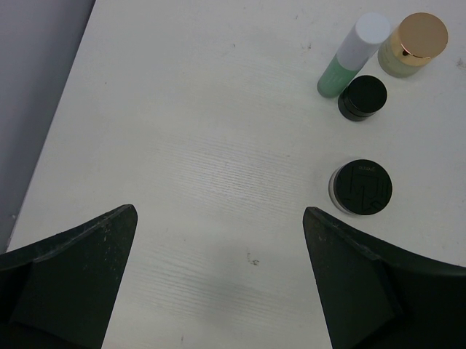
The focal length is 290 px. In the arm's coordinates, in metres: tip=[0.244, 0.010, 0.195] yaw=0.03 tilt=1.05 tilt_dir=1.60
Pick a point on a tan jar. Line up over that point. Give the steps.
Tan jar: at (411, 45)
Where the gripper would land: (224, 219)
Error right in the picture ≈ 0.203 m
Error up in the picture ≈ 0.189 m
Picture right, in the arm's axes = (cos(yaw), sin(yaw)) = (cos(0.03), sin(0.03)) = (1.000, 0.030)
Picture up, in the arm's axes = (-sin(yaw), cos(yaw)) = (-0.030, 1.000)
Move = error right * picture right + error up * picture up = 0.203 * (1.000, 0.030) + 0.189 * (-0.030, 1.000) = (0.197, 0.195) m
Goal = tip + move = (0.244, 0.010) + (0.197, 0.195) = (0.441, 0.205) m
Distance to move = sqrt(0.197^2 + 0.195^2) = 0.277 m
Lined up before the move (within 0.02 m)? 0.277 >= 0.02, so no
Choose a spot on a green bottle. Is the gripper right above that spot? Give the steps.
Green bottle: at (349, 59)
Where the gripper would land: (224, 219)
Error right in the picture ≈ 0.116 m
Error up in the picture ≈ 0.148 m
Picture right, in the arm's axes = (cos(yaw), sin(yaw)) = (cos(0.03), sin(0.03)) = (1.000, 0.030)
Picture up, in the arm's axes = (-sin(yaw), cos(yaw)) = (-0.030, 1.000)
Move = error right * picture right + error up * picture up = 0.116 * (1.000, 0.030) + 0.148 * (-0.030, 1.000) = (0.112, 0.151) m
Goal = tip + move = (0.244, 0.010) + (0.112, 0.151) = (0.356, 0.161) m
Distance to move = sqrt(0.112^2 + 0.151^2) = 0.188 m
Lined up (within 0.02 m)? 0.188 >= 0.02, so no
